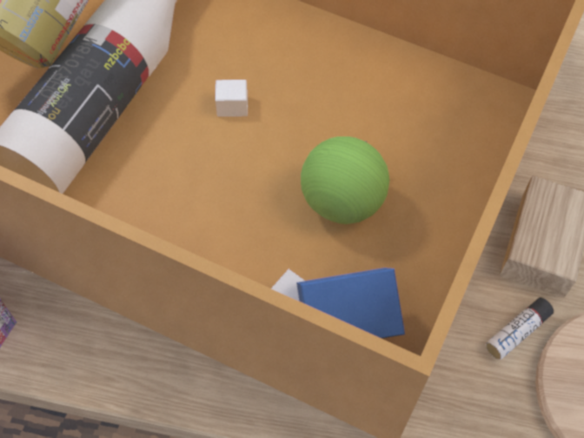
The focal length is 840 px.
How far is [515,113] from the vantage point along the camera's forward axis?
2.691 feet

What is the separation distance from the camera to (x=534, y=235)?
0.72 meters

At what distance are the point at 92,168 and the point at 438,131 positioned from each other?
331 mm

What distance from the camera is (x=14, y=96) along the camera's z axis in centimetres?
82.3

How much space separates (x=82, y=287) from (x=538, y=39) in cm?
47.1

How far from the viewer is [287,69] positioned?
0.84 metres

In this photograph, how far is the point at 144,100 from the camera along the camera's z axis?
0.82m

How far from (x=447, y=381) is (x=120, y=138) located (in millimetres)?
377

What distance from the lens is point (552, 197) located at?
735 millimetres

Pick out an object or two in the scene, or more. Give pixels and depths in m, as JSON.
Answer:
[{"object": "battery", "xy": [520, 328], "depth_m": 0.692}, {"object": "block", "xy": [231, 97], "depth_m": 0.791}]

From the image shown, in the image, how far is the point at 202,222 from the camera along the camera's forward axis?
0.76 meters

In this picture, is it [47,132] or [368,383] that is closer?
[368,383]

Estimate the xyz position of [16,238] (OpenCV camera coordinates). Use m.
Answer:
(-0.221, 0.016, 0.673)

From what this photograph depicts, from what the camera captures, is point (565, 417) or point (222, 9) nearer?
point (565, 417)

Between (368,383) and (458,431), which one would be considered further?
(458,431)

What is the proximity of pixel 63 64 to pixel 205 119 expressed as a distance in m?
0.14

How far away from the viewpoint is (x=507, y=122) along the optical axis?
81.4cm

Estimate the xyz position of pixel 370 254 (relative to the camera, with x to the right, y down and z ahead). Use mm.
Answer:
(70, 31, 742)
